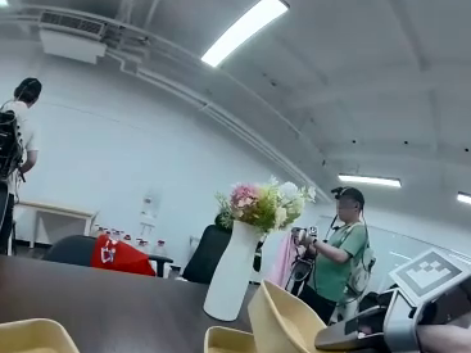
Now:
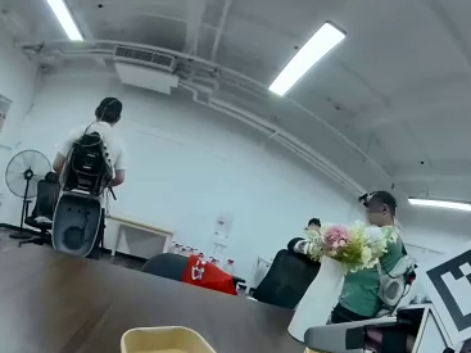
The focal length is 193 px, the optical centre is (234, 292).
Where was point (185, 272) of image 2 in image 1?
[94, 255]
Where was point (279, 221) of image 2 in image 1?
[205, 195]
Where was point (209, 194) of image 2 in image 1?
[134, 171]
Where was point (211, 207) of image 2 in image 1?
[136, 185]
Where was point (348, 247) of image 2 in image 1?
[257, 206]
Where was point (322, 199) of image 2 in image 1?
[250, 173]
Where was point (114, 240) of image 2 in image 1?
[32, 230]
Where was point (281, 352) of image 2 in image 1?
[192, 334]
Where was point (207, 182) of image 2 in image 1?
[131, 158]
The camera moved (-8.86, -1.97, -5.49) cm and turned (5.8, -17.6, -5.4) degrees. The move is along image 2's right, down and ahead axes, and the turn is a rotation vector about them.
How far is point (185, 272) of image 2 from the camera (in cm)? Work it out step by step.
In image 1: (94, 255)
Lens distortion: too large to triangulate
Depth by eye ≈ 85.9 cm
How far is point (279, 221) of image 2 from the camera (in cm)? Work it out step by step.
In image 1: (205, 195)
Lens distortion: too large to triangulate
Depth by eye ≈ 331.7 cm
